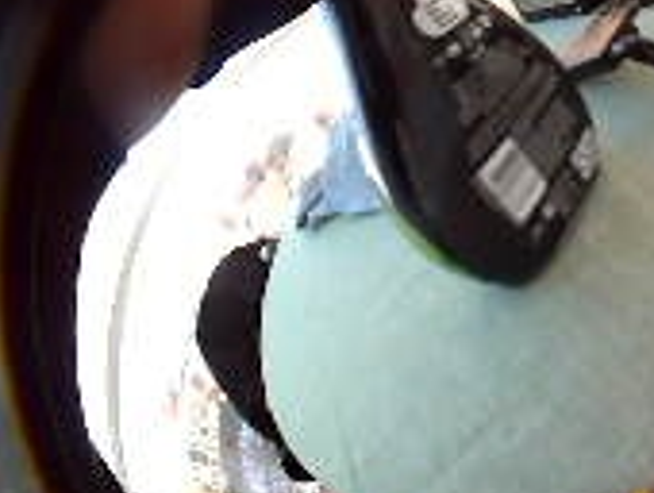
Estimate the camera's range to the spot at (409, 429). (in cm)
16.7 cm.

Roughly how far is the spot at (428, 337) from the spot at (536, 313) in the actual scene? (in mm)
74 mm.

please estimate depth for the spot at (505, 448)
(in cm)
11.1 cm.

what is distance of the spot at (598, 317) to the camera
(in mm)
97 mm.

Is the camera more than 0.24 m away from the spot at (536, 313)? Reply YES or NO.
NO.

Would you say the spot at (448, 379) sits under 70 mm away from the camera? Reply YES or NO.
NO.

